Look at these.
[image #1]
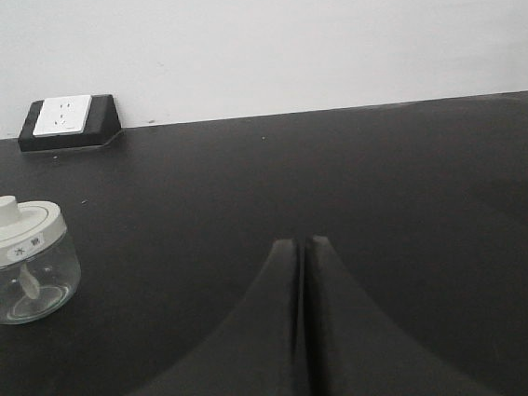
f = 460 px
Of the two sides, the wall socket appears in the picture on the left.
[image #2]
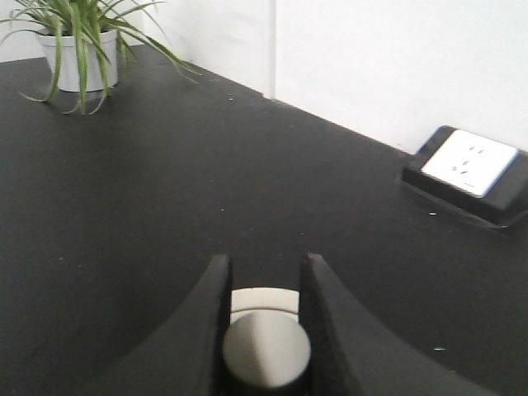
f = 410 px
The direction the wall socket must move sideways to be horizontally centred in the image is left.
